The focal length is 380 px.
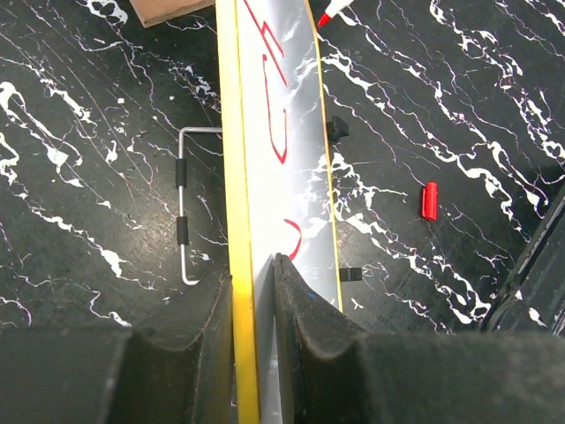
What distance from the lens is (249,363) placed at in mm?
112

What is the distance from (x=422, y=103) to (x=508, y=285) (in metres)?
0.235

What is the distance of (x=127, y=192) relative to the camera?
0.352m

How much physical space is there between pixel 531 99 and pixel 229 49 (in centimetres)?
51.5

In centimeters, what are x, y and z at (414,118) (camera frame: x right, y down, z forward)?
(15.3, -10.8, 45.2)

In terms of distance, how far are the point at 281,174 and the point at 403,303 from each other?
0.995 ft

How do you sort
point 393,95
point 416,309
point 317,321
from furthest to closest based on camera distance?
1. point 393,95
2. point 416,309
3. point 317,321

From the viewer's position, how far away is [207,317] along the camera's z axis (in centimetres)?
8.4

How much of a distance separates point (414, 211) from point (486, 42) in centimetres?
25.1

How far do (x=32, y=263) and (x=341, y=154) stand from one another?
319mm

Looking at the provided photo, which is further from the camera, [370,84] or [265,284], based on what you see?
[370,84]

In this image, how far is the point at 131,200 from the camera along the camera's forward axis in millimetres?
351

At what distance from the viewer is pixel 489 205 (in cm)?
46.3

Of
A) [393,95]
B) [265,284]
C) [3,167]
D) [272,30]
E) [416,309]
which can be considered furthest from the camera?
[393,95]

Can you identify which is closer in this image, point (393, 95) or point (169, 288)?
point (169, 288)

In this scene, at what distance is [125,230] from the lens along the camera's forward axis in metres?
0.346

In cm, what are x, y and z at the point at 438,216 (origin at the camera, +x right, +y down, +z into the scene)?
(17.6, 0.6, 44.1)

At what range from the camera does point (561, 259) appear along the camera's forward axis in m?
0.480

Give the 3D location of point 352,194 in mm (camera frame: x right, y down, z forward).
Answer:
(75, -18, 416)

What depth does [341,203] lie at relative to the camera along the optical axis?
411 mm

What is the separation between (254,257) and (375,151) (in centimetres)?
34.2

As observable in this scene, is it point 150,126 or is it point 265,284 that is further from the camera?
point 150,126

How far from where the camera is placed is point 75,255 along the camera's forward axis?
33.1 cm
